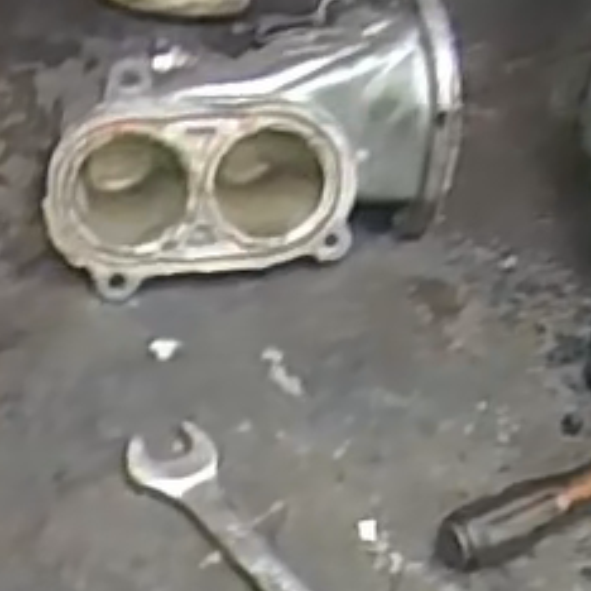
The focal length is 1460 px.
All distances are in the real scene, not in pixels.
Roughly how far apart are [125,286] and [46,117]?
0.165m

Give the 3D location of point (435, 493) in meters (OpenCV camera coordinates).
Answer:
(0.067, 0.094, 0.715)

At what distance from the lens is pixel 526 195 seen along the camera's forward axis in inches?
33.62

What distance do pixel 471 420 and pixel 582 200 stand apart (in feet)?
0.545

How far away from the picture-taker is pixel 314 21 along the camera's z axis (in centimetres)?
84.4

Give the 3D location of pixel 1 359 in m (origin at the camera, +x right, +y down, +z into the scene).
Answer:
(-0.152, 0.033, 0.760)

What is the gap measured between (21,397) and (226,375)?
10.4 cm

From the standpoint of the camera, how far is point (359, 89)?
770 mm

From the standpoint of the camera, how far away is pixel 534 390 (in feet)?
2.504

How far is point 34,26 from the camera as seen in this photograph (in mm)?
965

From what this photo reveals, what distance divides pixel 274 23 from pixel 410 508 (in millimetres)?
303

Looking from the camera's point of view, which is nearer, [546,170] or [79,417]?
[79,417]

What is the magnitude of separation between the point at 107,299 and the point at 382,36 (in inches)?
8.08

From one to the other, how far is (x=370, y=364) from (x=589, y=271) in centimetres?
14.5

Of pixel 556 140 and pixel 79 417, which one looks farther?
pixel 556 140

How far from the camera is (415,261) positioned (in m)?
0.827

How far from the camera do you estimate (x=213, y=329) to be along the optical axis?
0.781 m

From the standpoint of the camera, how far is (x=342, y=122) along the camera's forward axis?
77.6cm

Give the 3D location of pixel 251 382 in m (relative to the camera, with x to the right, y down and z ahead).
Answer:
(-0.023, 0.044, 0.754)

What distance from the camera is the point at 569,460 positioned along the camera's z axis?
72.8cm
